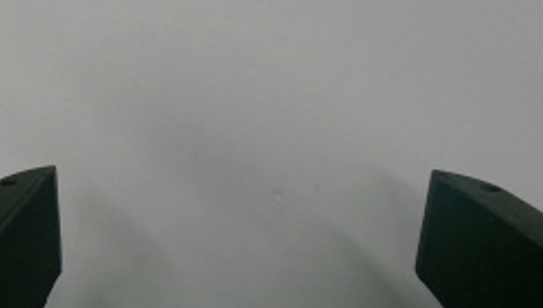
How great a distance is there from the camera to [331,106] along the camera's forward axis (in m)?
0.14

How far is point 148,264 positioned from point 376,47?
0.297 feet

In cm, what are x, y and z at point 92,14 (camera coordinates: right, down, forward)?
(-5.5, -4.3, 14.4)

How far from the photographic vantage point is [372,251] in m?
0.12

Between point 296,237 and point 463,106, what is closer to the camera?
point 296,237

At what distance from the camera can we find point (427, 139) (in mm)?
139

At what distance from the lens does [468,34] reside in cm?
15.6

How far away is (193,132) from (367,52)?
5.7 cm

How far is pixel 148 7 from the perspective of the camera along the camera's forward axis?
0.15 m

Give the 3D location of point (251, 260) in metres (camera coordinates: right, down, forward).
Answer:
(-0.005, 0.026, 0.119)

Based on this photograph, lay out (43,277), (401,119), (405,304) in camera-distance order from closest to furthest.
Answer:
(43,277) < (405,304) < (401,119)

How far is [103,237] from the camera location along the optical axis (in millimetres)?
117

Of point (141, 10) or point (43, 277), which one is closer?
point (43, 277)

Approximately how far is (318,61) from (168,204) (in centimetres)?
6.1

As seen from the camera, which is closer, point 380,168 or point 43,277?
point 43,277

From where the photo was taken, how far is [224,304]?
0.11 m

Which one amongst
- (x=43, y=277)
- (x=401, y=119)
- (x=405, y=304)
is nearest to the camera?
(x=43, y=277)

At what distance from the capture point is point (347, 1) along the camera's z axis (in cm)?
15.6

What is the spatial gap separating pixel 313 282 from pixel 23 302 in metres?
0.07

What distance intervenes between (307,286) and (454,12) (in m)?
0.10

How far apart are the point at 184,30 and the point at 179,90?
22 mm

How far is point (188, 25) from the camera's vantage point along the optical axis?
0.479 feet

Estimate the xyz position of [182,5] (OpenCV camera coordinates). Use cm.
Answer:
(-2.8, -4.6, 14.9)
